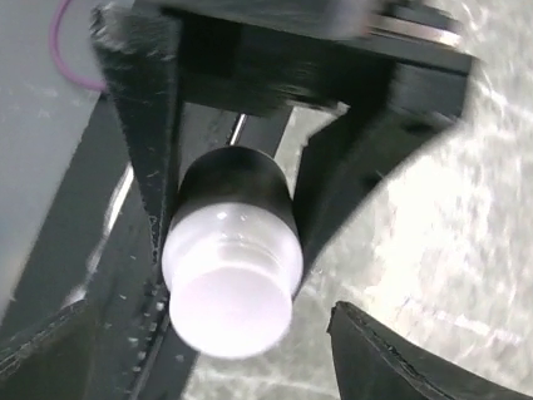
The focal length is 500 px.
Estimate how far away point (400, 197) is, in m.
0.38
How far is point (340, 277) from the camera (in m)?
0.37
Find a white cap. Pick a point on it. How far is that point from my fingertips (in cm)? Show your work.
Where the fingertips would meet: at (212, 314), depth ≈ 14.9 cm
White cap: at (233, 262), depth ≈ 14.5 cm
Forward = object depth − fingertip depth = 14.5 − 14.9 = -0.4 cm
Right of the fingertips ≈ 0.6 cm
Down from the fingertips ≈ -1.6 cm
Straight-line distance = √(forward² + right² + down²) = √((-0.4)² + 0.6² + (-1.6)²) = 1.8 cm
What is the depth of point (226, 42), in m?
0.14
